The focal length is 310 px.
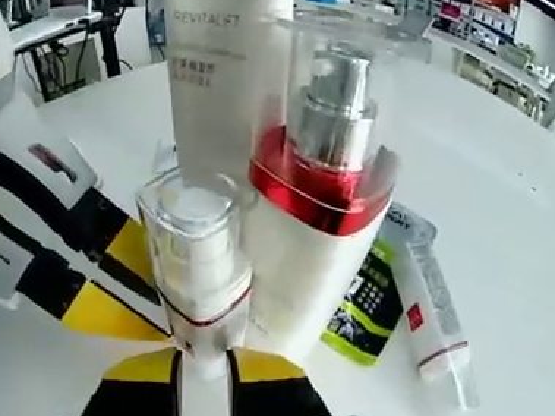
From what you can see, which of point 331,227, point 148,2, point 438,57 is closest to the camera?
point 331,227

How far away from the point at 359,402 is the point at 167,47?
19.8cm

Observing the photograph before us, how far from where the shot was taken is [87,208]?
11.1cm

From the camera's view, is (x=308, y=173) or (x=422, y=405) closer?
(x=308, y=173)

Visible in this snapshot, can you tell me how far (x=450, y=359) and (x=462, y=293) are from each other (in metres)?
0.09

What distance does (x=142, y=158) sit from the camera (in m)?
0.29

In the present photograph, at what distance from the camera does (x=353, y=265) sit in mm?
98

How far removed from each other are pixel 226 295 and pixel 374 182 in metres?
0.06

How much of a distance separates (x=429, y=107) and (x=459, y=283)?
1.292 feet

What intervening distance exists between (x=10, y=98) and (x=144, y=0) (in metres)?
4.21

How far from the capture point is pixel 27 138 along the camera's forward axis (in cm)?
9.8

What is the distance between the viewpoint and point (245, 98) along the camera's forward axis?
90 millimetres

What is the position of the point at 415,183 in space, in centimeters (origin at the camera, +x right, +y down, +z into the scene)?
(15.0, -2.6, 31.0)

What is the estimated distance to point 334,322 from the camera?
0.18 metres

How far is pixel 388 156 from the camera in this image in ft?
0.28

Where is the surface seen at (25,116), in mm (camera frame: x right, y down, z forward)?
(-108, -42, 98)

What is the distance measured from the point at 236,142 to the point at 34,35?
1.716 ft

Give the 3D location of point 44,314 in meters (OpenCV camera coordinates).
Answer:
(-0.151, 0.073, 0.154)

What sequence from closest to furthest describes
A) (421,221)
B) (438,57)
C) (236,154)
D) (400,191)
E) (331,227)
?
(331,227)
(236,154)
(421,221)
(400,191)
(438,57)

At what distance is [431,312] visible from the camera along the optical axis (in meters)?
0.16

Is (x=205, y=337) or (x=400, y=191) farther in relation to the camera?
(x=400, y=191)

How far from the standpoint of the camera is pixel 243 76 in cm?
8.6

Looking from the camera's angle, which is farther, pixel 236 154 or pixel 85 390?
pixel 85 390
